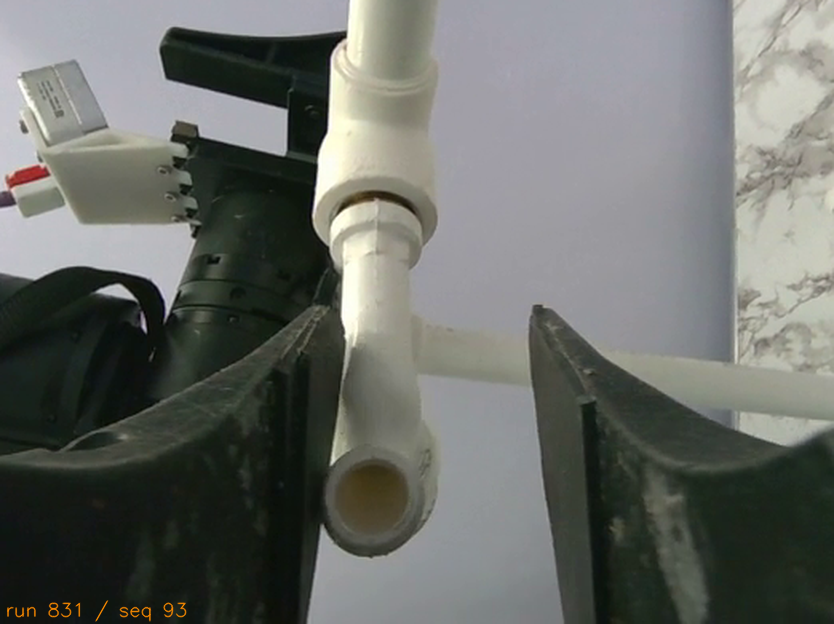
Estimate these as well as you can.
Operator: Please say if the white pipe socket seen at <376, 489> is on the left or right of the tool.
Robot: left
